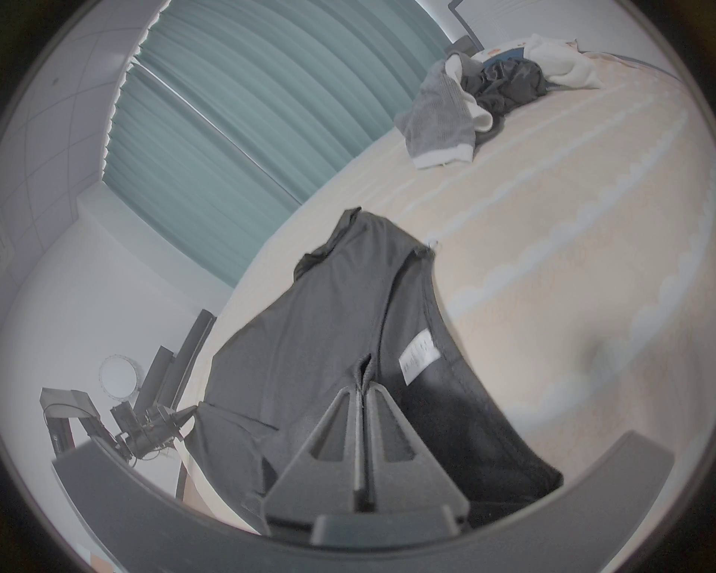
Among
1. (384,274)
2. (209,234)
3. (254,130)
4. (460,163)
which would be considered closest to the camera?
(384,274)

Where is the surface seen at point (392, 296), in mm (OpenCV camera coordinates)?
(26, 7, 146)

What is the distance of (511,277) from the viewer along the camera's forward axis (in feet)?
0.337

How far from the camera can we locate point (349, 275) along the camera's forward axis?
0.215 meters

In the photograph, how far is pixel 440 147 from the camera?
0.232m

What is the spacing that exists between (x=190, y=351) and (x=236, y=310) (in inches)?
75.18

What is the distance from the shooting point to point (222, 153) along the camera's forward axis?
1.241m

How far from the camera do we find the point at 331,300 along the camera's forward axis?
209mm

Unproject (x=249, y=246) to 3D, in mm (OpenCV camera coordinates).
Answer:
(-1195, -449, 1937)

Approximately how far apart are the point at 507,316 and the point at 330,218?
1.431 ft

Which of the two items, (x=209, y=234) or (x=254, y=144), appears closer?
(x=254, y=144)

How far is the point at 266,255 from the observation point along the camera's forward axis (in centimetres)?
88.9

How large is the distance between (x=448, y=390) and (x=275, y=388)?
18.1 centimetres

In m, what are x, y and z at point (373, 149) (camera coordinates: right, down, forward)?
(0.067, -0.570, 0.702)

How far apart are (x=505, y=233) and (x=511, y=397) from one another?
11.2 centimetres

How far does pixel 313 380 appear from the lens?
0.512 ft

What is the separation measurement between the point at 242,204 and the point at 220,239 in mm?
583

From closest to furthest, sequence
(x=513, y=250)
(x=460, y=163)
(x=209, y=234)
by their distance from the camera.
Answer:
(x=513, y=250) → (x=460, y=163) → (x=209, y=234)

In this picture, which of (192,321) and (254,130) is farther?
(192,321)

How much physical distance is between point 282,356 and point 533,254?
25.8cm

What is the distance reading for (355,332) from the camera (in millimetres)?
155

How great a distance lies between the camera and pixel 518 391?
0.069 metres

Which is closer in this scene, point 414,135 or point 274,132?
point 414,135
